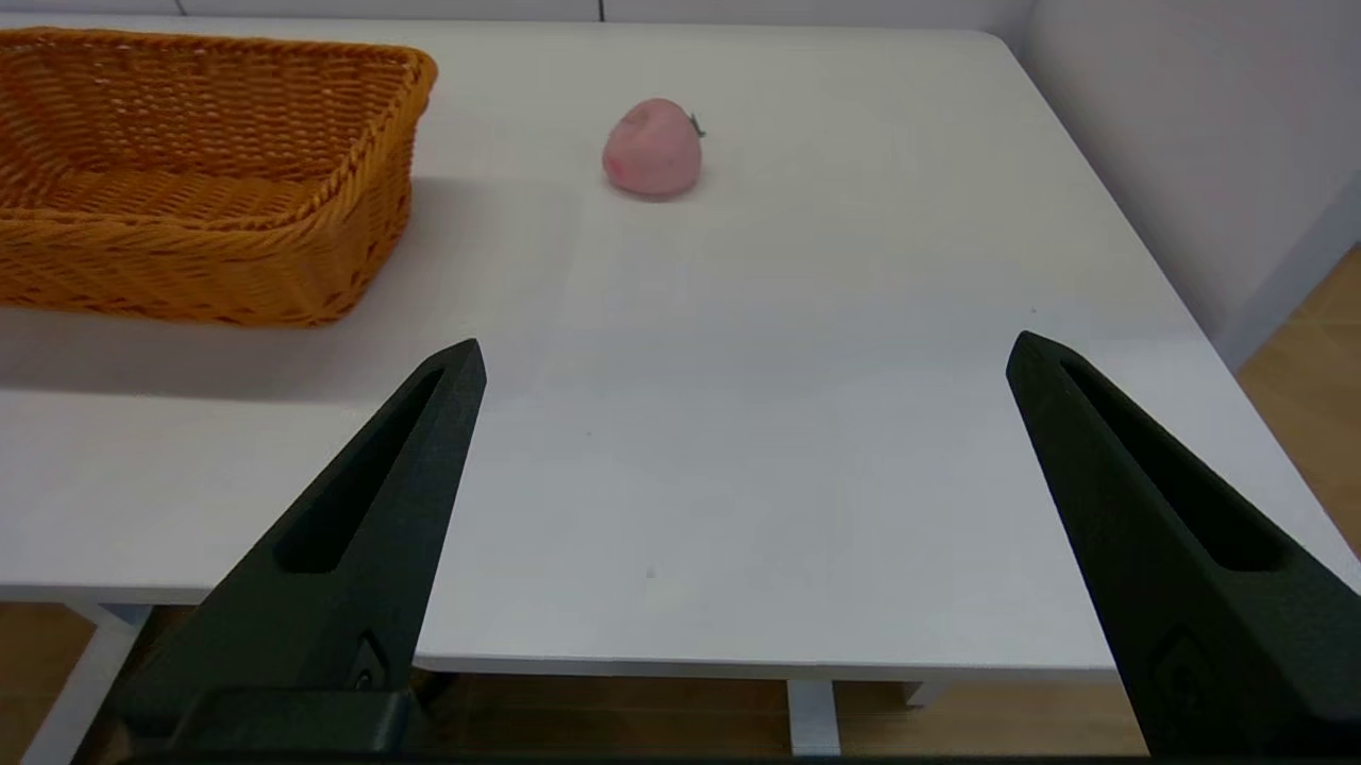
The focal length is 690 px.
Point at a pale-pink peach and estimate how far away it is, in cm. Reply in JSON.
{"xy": [654, 155], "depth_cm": 39.5}
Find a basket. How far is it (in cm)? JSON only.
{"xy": [205, 152], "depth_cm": 41.9}
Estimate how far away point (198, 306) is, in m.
0.320
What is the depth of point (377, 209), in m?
0.340
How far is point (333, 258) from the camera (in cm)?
31.1
